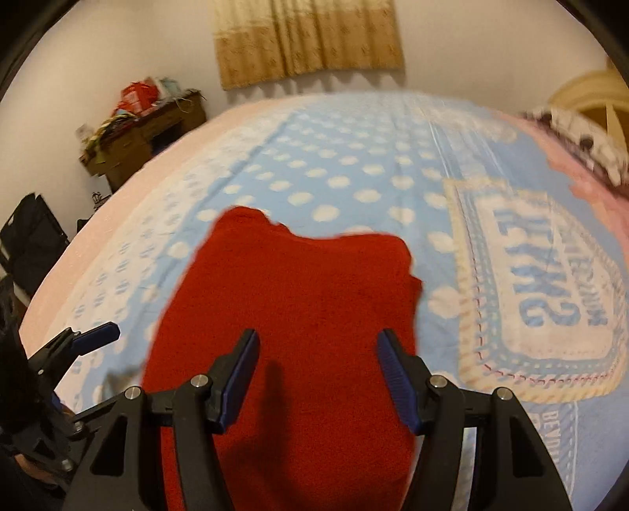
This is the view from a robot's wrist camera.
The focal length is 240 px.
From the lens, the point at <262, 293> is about 18 cm away.
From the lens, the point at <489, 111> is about 62 cm away.
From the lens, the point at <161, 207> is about 38 cm away.
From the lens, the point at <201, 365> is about 14 cm away.
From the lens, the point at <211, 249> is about 21 cm away.
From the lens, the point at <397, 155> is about 35 cm away.
